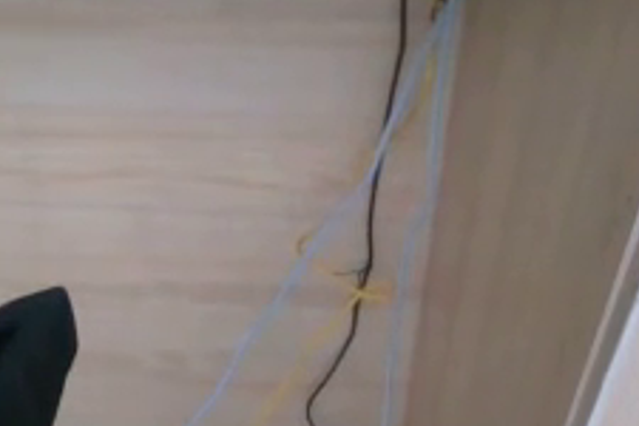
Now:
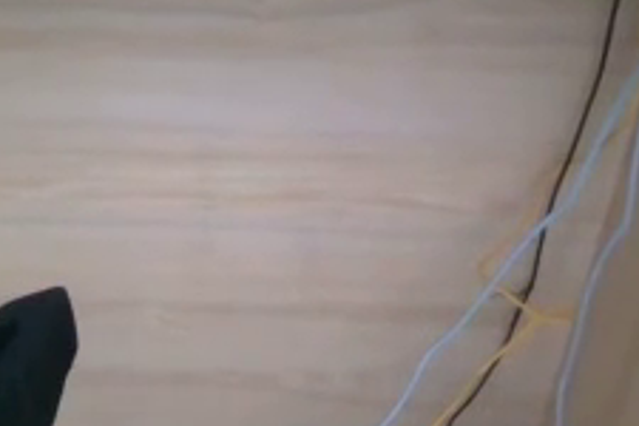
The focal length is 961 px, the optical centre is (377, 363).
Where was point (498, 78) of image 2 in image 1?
[303, 52]
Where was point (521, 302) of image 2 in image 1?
[360, 281]
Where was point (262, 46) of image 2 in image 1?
[61, 21]
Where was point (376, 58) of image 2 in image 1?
[177, 32]
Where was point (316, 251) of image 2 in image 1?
[149, 229]
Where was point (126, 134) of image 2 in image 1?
out of view
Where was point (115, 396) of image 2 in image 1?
out of view
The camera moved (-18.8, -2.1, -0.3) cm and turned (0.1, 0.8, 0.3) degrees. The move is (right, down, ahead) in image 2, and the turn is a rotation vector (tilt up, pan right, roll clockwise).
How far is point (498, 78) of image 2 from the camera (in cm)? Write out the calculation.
Match in image 1: (303, 52)
Lens distortion: small
Without the rotation = (303, 52) rotated by (-0.1, -0.8, -0.3) degrees = (288, 54)
Disparity in x = 288 - 498 = -210 px
Pixels from centre = 288 - 377 = -89 px
Depth = (focal length · move right - pixels from centre · move ahead) / disparity = (961 · (-18.8) - (-89) · (-0.3)) / (-210) = (-18066.8 - 26.7) / (-210) = -18093.5 / (-210) = 86.2 cm
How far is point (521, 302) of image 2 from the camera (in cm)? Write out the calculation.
Match in image 1: (360, 281)
Lens distortion: small
Without the rotation = (360, 281) rotated by (-0.1, -0.8, -0.3) degrees = (346, 283)
Disparity in x = 346 - 521 = -175 px
Pixels from centre = 346 - 377 = -31 px
Depth = (focal length · move right - pixels from centre · move ahead) / disparity = (961 · (-18.8) - (-31) · (-0.3)) / (-175) = (-18066.8 - 9.3) / (-175) = -18076.1 / (-175) = 103.3 cm
